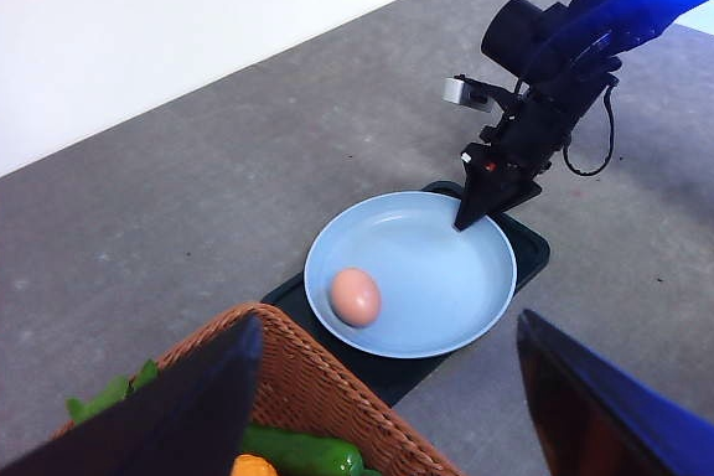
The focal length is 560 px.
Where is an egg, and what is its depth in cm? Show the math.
Location: (355, 296)
Edges: (334, 276), (376, 318)
Span in pixels = √((376 - 334)² + (318 - 276)²) = 59 px
Physical span ≈ 5.5 cm
Depth = focal length · physical span / span in pixels = 560 · 5.5 / 59 = 52.2 cm
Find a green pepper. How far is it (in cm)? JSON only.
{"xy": [301, 456], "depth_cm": 39.7}
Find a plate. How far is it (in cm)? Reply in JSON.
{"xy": [444, 268], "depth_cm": 57.0}
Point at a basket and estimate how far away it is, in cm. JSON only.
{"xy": [309, 379], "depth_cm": 44.2}
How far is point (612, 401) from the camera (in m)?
0.09
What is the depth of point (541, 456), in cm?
43.6
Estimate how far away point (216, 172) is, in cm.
70.6
